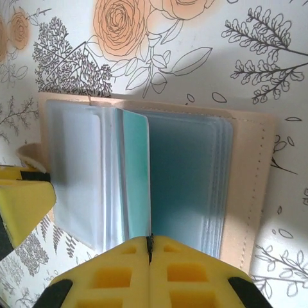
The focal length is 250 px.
- How much further from the lens than the surface at [183, 256] is the teal card seen at [136, 168]? In inches, please. Answer in JSON.
- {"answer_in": 2.2}
- How far is it from the teal card seen at [136, 168] over to the surface at [284, 74]? In inches, please. Answer in JSON.
- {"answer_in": 3.0}
- Depth to the surface at [108, 210], please. In inches, please. Answer in JSON.
- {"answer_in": 6.1}
- What depth does the camera see the surface at [301, 108] at? In inches, please. Answer in JSON.
- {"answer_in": 3.5}
- Estimate how far the surface at [301, 108] lies from the surface at [87, 177] in the physical scene. In inches, please. Answer in JSON.
- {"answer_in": 4.8}
- depth of the surface at [227, 31]
In inches, please. Answer in JSON.
- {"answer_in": 3.9}
